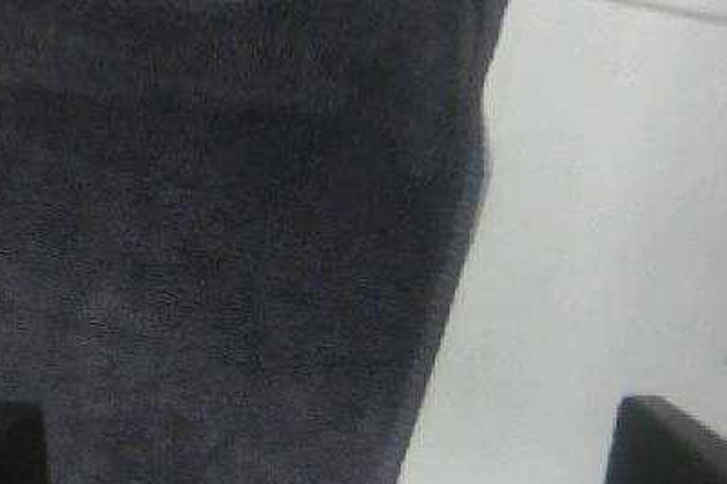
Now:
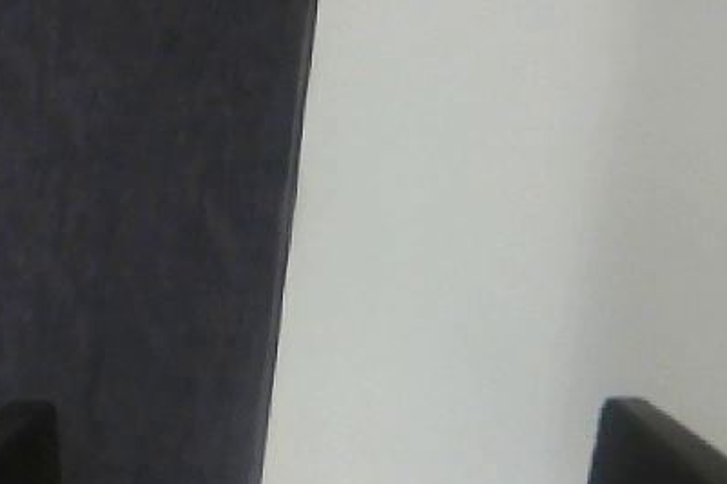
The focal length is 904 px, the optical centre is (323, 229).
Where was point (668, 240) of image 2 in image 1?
out of view
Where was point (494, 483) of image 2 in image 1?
out of view
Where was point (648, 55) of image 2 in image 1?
out of view
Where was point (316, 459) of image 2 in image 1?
out of view
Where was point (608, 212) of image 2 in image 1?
out of view
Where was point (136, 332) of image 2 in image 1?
out of view
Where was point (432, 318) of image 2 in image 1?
out of view
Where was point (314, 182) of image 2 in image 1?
out of view
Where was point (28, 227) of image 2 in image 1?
out of view
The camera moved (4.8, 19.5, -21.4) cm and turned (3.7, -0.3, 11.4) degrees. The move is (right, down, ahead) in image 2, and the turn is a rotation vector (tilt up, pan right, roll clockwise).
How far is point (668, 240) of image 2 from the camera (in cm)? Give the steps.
Same point in image 1: out of view, so can't triangulate
Depth ≈ 41.9 cm
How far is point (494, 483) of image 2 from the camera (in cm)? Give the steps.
Same point in image 1: out of view, so can't triangulate
Depth ≈ 42.1 cm
